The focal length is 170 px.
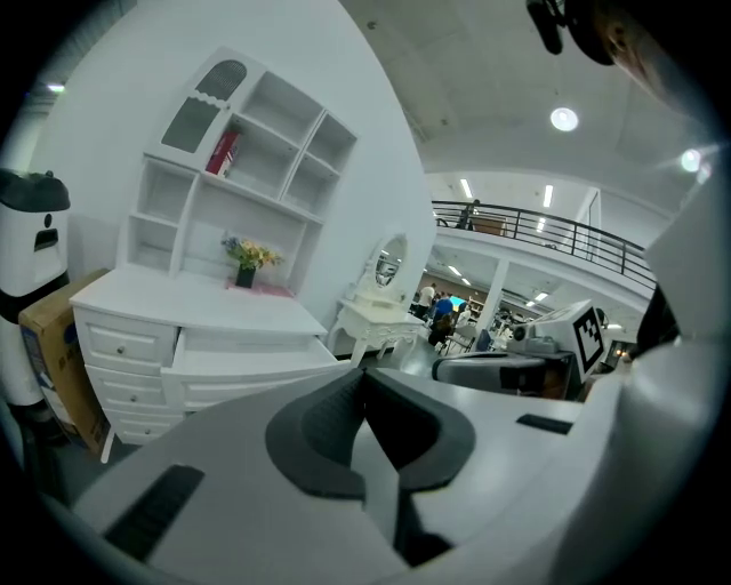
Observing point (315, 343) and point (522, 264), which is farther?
point (522, 264)

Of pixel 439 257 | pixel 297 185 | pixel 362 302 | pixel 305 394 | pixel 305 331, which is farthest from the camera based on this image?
pixel 439 257

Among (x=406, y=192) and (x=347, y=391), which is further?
(x=406, y=192)

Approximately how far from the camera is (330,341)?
158.0cm

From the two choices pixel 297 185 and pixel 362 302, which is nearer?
pixel 297 185

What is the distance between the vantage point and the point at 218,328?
18.50 inches

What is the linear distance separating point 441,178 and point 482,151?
1.554 m

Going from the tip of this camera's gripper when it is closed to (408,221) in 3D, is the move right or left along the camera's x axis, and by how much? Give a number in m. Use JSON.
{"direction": "right", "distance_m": 0.512}

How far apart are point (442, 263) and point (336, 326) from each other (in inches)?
198.12

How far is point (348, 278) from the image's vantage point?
1586 millimetres

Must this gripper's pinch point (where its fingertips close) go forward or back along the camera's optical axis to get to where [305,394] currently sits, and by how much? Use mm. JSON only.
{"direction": "back", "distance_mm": 37}

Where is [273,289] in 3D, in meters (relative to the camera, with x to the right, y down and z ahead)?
(-0.590, 0.007, 1.051)

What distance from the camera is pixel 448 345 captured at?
3476 mm

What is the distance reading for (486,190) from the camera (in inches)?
171.10

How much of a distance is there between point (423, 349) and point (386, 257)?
224.5 cm

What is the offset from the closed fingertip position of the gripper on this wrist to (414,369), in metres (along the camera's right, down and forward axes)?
(0.711, 1.114, 2.181)

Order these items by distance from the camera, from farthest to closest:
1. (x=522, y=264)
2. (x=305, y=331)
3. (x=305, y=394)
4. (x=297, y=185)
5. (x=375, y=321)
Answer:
1. (x=522, y=264)
2. (x=375, y=321)
3. (x=297, y=185)
4. (x=305, y=331)
5. (x=305, y=394)

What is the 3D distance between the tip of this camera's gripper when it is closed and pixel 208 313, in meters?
0.694

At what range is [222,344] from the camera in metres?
0.511

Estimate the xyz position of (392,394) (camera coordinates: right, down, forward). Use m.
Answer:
(0.015, 0.054, 0.079)

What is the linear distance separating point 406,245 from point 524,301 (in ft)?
15.638

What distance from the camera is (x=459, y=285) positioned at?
5453mm

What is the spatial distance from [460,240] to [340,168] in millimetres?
4030

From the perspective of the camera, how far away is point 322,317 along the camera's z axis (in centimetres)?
152.5

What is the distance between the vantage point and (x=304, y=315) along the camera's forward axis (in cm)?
88.3

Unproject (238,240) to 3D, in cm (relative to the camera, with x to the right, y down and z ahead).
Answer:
(-73.8, -28.3, 86.3)

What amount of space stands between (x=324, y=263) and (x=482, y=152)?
18.310 ft
